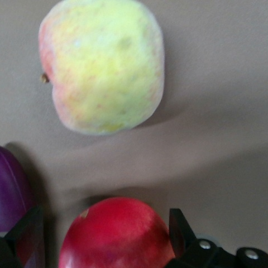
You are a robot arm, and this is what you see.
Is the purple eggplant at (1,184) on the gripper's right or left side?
Left

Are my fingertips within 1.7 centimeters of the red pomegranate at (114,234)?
No

